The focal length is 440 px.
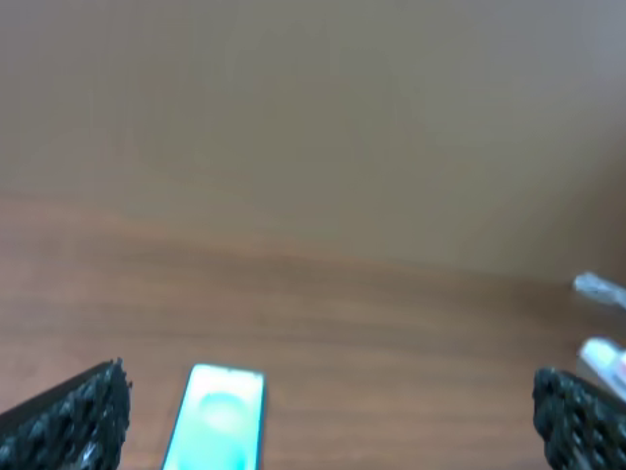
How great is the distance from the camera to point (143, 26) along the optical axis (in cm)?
51.7

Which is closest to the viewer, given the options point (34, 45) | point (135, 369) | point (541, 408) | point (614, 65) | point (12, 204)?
point (541, 408)

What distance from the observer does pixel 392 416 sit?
0.43m

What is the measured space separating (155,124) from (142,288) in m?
0.21

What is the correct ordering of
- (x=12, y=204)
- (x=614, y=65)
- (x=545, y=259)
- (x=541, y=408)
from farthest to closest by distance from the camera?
(x=545, y=259), (x=614, y=65), (x=12, y=204), (x=541, y=408)

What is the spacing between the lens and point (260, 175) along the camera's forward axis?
24.91 inches

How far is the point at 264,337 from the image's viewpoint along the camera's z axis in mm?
488

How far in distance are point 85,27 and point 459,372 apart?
59.6 cm

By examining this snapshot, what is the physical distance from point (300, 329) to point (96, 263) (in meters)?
0.25

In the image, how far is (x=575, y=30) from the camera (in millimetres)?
622

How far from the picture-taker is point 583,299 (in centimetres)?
83.5

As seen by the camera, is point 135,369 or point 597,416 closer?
point 597,416

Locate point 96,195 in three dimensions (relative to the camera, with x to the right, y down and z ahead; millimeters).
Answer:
(-290, -53, 602)

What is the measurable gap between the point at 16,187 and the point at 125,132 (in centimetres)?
15.7

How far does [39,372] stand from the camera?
376 mm

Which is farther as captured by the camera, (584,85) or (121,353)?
(584,85)

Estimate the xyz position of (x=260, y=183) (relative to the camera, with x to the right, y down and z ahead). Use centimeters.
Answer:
(-7.5, -7.4, 63.9)

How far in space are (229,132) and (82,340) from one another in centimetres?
31.2

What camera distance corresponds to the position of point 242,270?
597 millimetres

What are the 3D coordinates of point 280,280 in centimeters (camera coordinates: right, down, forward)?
(-4.3, 6.2, 59.9)

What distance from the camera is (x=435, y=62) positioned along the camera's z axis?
0.60m

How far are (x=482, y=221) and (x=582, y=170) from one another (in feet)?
0.67

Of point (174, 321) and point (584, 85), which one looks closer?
point (174, 321)
